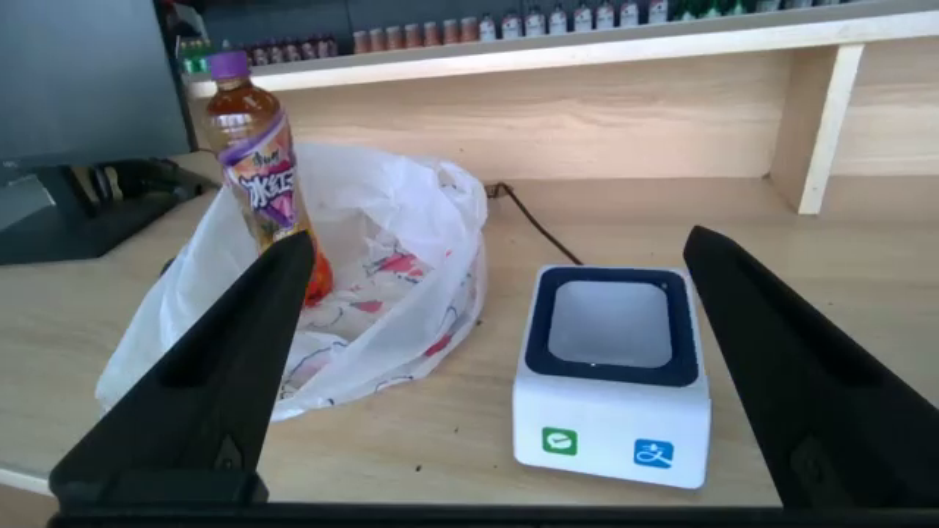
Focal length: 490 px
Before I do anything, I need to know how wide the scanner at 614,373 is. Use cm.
9.6 cm.
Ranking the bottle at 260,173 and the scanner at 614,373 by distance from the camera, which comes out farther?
The bottle.
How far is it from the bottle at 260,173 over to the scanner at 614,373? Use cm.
31.2 cm.
